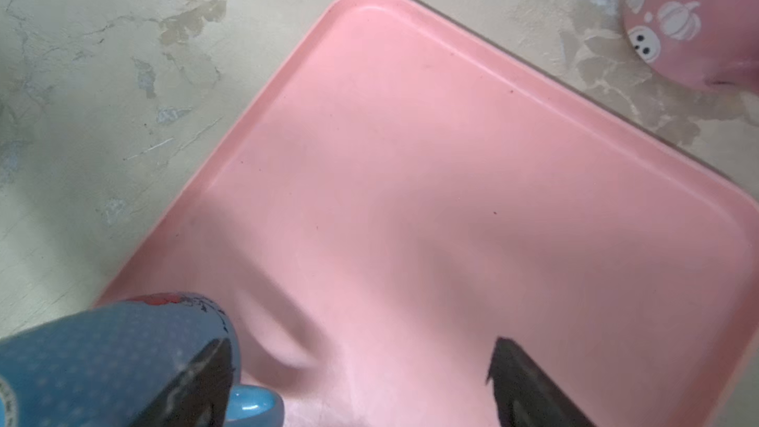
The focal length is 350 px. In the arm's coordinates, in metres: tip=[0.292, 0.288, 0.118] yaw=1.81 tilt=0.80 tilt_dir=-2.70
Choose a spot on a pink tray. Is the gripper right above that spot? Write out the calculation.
Pink tray: pixel (421, 206)
Going straight down, the gripper lands at: (395, 326)
Offset right in the image ≈ 0.018 m
Offset up in the image ≈ 0.060 m
Image right, in the arm's axes = (cos(yaw), sin(yaw)) = (cos(1.81), sin(1.81)) = (-0.237, 0.972)
Image up, in the arm's axes = (-sin(yaw), cos(yaw)) = (-0.972, -0.237)
Move = offset right × image right + offset up × image up = 0.018 × (-0.237, 0.972) + 0.060 × (-0.972, -0.237) = (-0.063, 0.003) m
Goal = tip + move = (0.292, 0.288) + (-0.063, 0.003) = (0.229, 0.291) m
Length of the move = √((-0.063)² + 0.003²) = 0.063 m
Lined up (within 0.02 m)? 0.063 ≥ 0.02, so no
